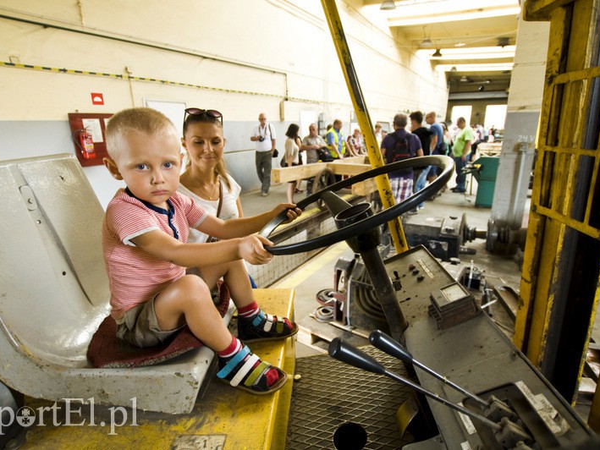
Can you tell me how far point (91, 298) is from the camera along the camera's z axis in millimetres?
1384

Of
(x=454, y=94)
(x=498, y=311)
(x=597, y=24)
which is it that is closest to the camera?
(x=597, y=24)

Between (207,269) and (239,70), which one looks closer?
(207,269)

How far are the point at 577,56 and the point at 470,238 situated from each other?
10.2 ft

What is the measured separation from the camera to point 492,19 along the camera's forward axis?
10.4m

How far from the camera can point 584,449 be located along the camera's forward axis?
0.78 feet

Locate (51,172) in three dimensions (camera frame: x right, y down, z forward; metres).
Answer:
(-0.99, -0.21, 1.34)

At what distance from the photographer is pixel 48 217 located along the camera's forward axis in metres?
1.27

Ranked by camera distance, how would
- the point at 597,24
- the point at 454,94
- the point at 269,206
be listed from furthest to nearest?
the point at 454,94 → the point at 269,206 → the point at 597,24

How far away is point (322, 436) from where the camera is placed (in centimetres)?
138

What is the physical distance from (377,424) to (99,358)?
1.13 m

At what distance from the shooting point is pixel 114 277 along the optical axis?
114 cm

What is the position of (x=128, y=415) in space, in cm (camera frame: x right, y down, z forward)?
(-56, 62, 107)

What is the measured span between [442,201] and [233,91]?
15.7 ft

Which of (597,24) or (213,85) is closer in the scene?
(597,24)

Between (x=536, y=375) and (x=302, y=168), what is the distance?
3.50m

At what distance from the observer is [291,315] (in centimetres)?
171

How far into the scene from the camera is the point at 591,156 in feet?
3.41

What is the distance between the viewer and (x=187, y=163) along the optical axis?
76.2 inches

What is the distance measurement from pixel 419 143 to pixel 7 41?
4.80 meters

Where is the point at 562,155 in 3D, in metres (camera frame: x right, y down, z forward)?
(0.98, -0.26, 1.17)

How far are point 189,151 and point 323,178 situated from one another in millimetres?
3249

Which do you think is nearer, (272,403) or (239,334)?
(272,403)
